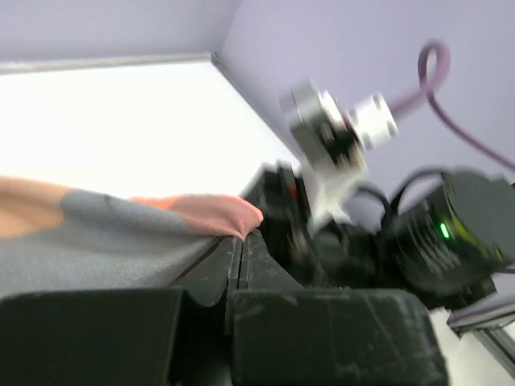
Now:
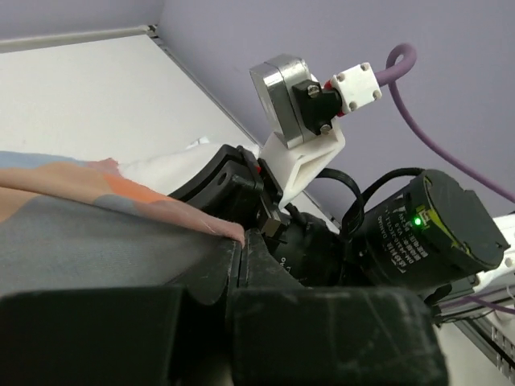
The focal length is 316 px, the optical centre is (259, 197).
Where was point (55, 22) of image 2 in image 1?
[144, 46]
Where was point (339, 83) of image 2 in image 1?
moved
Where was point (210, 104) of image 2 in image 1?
[257, 117]
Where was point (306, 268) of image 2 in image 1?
moved
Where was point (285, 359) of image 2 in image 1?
on the gripper
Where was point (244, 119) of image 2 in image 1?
[285, 132]
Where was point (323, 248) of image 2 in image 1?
moved
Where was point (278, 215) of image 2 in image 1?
moved
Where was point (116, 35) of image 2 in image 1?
[185, 59]
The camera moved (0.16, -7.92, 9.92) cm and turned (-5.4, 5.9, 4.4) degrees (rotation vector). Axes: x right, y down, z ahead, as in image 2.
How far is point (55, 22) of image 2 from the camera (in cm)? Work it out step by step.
In image 1: (144, 46)
Lens distortion: small
Corrected for the turn = (144, 46) rotated by (5.4, -5.9, -4.4) degrees = (84, 11)
Shift in x = 84 - 55 = 29 px
Pixels from centre = 84 - 259 = -175 px
Depth = (focal length × move right - pixels from centre × move ahead) / shift = (316 × 0.16 - (-175) × 9.92) / 29 = (50.56 - (-1736)) / 29 = 1786.56 / 29 = 61.6 cm
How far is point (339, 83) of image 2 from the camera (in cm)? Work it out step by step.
In image 1: it moved, so can't triangulate
Depth ≈ 14.3 cm
